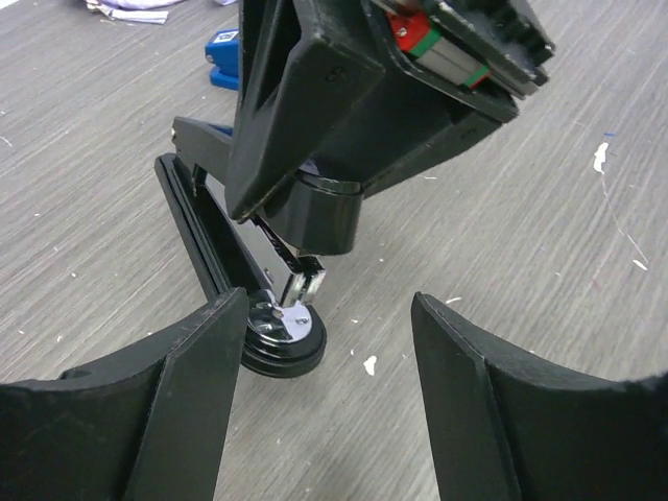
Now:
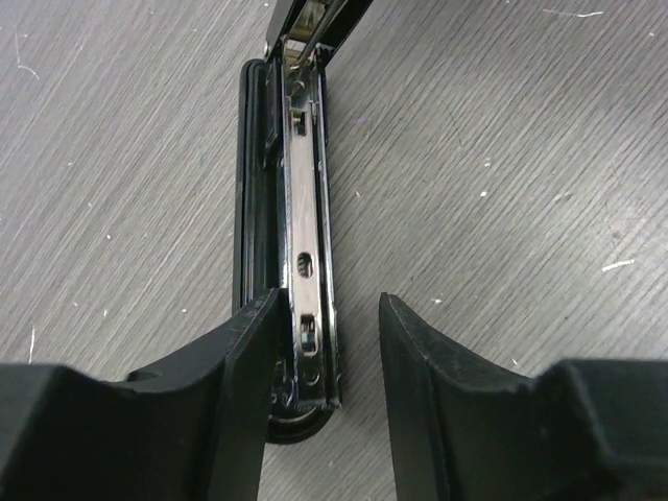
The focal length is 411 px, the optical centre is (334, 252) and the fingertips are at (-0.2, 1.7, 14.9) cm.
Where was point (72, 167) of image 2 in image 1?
[39, 217]
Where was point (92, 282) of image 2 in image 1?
[47, 312]
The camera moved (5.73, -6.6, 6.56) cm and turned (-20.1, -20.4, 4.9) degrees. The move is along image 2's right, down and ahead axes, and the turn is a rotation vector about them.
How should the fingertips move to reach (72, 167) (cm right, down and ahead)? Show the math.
In image 1: (39, 217)
Lens distortion: small
Without the rotation = (39, 217) rotated by (20.1, 20.4, -4.9) degrees = (201, 97)
Disparity in x = 201 - 72 = 129 px
Pixels from centre = 201 - 334 = -133 px
Depth = (focal length * move right - pixels from centre * move ahead) / disparity = (411 * 5.73 - (-133) * 6.56) / 129 = (2355.03 - (-872.48)) / 129 = 3227.51 / 129 = 25.0 cm
Right of the camera: about -16.1 cm
Down from the camera: about -5.2 cm
From the fingertips = (right, down, depth) - fingertips = (-16.1, -5.2, 25.0) - (-0.2, 1.7, 14.9) = (-15.9, -6.9, 10.1) cm
Is that point where the fingertips would close? no
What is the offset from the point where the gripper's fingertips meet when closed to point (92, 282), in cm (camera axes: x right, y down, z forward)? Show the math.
In image 1: (47, 312)
Lens distortion: small
Without the rotation = (47, 312) rotated by (20.1, 20.4, -4.9) degrees = (227, 182)
Disparity in x = 227 - 92 = 135 px
Pixels from centre = 227 - 334 = -107 px
Depth = (focal length * move right - pixels from centre * move ahead) / disparity = (411 * 5.73 - (-107) * 6.56) / 135 = (2355.03 - (-701.92)) / 135 = 3056.95 / 135 = 22.6 cm
Right of the camera = (x - centre x) * depth / focal length = (92 - 334) * 22.6 / 411 = -13.3 cm
Down from the camera = (y - centre y) * depth / focal length = (282 - 252) * 22.6 / 411 = 1.6 cm
From the fingertips = (right, down, depth) - fingertips = (-13.3, 1.6, 22.6) - (-0.2, 1.7, 14.9) = (-13.1, -0.1, 7.7) cm
Is that point where the fingertips would close? no
